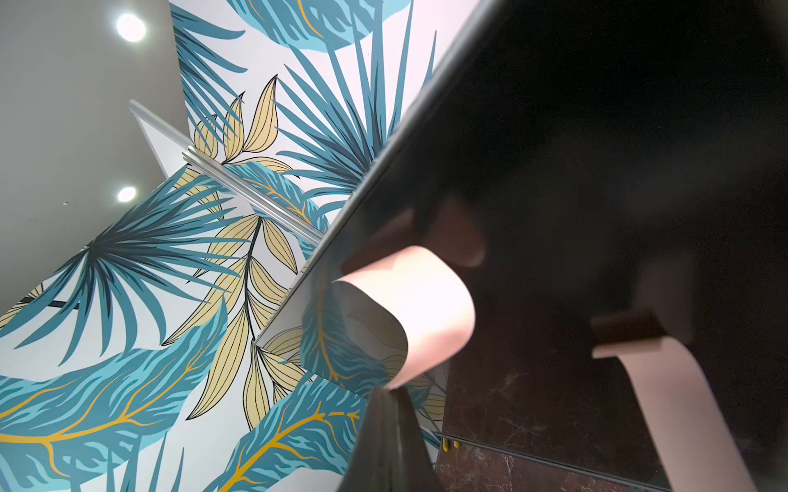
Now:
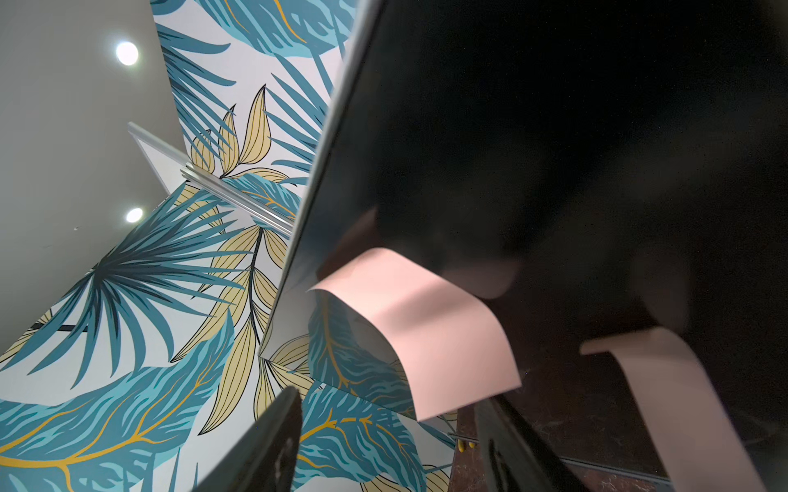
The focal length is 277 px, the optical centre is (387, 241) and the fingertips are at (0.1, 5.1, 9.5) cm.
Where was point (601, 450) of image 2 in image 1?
[583, 456]
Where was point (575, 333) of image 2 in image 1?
[585, 338]
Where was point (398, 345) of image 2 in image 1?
[412, 342]
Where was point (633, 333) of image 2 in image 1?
[641, 340]
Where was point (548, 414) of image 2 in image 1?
[533, 419]
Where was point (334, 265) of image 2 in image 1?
[365, 260]
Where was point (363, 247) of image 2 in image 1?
[400, 244]
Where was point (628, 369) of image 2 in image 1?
[635, 375]
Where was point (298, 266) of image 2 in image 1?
[326, 257]
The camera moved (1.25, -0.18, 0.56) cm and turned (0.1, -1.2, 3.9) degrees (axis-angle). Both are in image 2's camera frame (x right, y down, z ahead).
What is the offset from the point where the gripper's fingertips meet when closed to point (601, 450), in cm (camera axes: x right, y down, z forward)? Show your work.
In image 1: (583, 456)
Lens distortion: small, but non-square pixels can throw off triangulation
Depth by eye ~ 21.9 cm
Right of the camera ~ 17.0 cm
Down from the camera ~ 15.5 cm
Offset = (right, down, depth) - fingertips = (17.0, 15.5, 21.9) - (0.1, 5.1, 9.5) = (16.9, 10.4, 12.4) cm
Between the fingers? no
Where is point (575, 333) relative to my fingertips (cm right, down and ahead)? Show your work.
In image 1: (585, 338)
Lens distortion: small
Corrected for the turn = (585, 338) rotated by (-0.1, 1.2, -3.9) degrees = (600, 326)
Parallax in x = 600 - 575 = 25 px
Pixels from centre = 600 - 387 = 213 px
Depth = (focal length * move right - pixels from centre * move ahead) / parallax = (277 * 1.25 - 213 * 0.56) / 25 = (346.25 - 119.28) / 25 = 226.97 / 25 = 9.1 cm
Right of the camera ~ 6.2 cm
Down from the camera ~ 2.8 cm
Offset = (right, down, depth) - fingertips = (6.2, 2.8, 9.1) - (0.1, 5.1, 9.5) = (6.1, -2.3, -0.4) cm
Between the fingers? no
